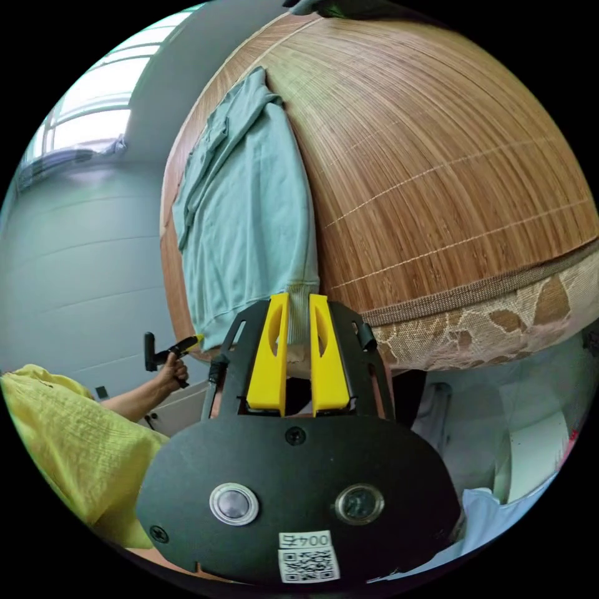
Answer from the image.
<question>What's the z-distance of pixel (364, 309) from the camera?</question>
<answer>about 16.1 cm</answer>
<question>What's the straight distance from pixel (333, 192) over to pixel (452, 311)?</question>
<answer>about 16.0 cm</answer>
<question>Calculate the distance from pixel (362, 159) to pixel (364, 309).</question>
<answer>about 15.2 cm</answer>
